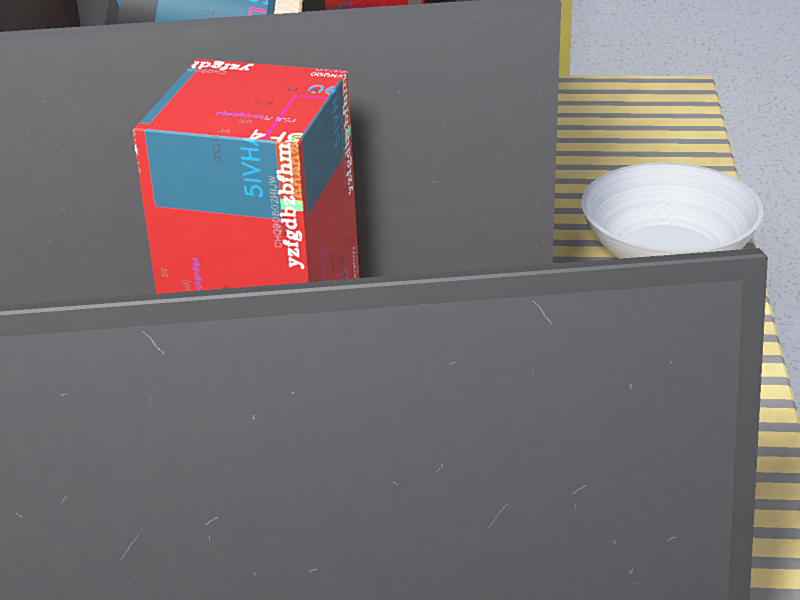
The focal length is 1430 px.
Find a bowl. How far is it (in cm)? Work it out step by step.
Position in the image: (670, 210)
Edge pixels: (584, 214), (760, 201)
Apparent size = √((760 − 584)² + (214 − 201)²) = 176 px
True size ≈ 11.3 cm
Depth = focal length × true size ÷ apparent size = 1430 × 11.3 ÷ 176 = 91.8 cm
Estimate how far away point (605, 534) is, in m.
0.554
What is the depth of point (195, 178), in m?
0.624
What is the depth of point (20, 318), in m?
0.501
